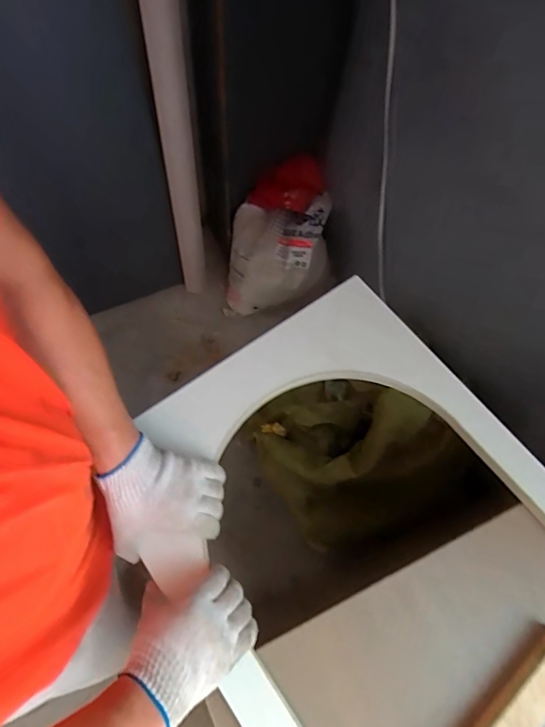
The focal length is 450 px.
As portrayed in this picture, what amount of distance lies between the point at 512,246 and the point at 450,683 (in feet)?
3.129

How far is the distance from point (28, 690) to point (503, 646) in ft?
1.689

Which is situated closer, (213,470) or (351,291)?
(213,470)

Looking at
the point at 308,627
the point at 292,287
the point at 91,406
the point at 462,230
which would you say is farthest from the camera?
the point at 292,287

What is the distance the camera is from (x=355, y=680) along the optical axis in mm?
502

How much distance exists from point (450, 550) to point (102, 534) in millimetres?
419

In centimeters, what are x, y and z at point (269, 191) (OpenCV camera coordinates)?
(-0.9, -56.9, 149.0)

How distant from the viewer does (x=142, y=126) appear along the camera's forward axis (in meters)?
1.180

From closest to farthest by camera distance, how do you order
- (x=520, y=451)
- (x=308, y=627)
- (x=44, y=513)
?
(x=44, y=513) → (x=308, y=627) → (x=520, y=451)

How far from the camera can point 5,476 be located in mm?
304

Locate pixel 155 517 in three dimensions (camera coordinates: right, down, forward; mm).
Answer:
(-131, 173, 504)

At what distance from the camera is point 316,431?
1.256 m

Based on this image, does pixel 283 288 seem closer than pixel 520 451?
No

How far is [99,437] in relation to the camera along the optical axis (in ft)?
1.539

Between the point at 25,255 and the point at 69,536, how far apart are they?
9.99 inches

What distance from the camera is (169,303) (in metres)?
1.532

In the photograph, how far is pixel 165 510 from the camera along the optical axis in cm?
50.4

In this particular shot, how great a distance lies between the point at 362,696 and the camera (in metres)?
0.495

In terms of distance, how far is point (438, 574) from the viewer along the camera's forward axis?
54.7cm

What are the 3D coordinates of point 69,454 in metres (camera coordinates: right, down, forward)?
(-0.179, 0.081, 0.398)

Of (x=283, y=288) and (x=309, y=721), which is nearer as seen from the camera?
(x=309, y=721)

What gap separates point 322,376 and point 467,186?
630mm

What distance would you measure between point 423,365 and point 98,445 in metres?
0.438
